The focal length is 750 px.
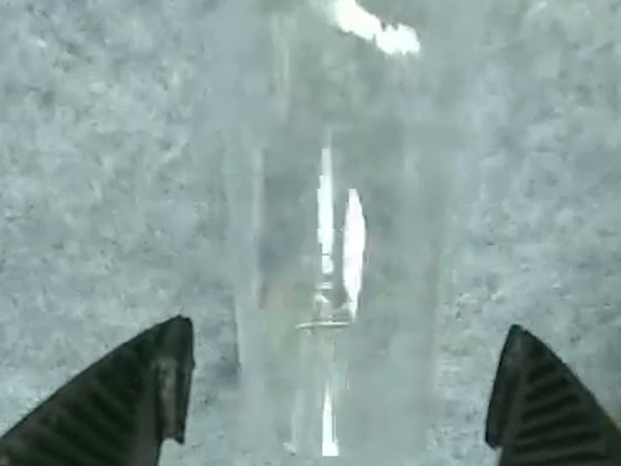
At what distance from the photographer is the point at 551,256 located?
0.175 m

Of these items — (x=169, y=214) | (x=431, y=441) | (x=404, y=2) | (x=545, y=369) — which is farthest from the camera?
(x=431, y=441)

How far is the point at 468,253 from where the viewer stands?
0.571 ft

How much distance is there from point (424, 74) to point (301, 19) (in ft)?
0.091

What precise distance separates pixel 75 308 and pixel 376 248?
75mm

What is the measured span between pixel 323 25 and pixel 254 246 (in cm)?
5.3

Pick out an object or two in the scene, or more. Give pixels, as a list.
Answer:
- clear bottle [334, 136]

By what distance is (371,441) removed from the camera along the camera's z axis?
0.202m

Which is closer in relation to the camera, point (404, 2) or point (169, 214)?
point (404, 2)

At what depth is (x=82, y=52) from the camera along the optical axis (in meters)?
0.151

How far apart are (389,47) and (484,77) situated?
0.067 ft

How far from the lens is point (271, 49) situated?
0.151 m

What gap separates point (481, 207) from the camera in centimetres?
16.9

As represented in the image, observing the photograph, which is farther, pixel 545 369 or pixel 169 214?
pixel 169 214

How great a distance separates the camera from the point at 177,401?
11.7 centimetres

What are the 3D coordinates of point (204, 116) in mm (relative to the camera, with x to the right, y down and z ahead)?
(-22, -25, 158)

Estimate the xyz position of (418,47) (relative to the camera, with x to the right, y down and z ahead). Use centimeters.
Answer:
(2.2, -3.7, 15.1)

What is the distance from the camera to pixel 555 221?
0.170m
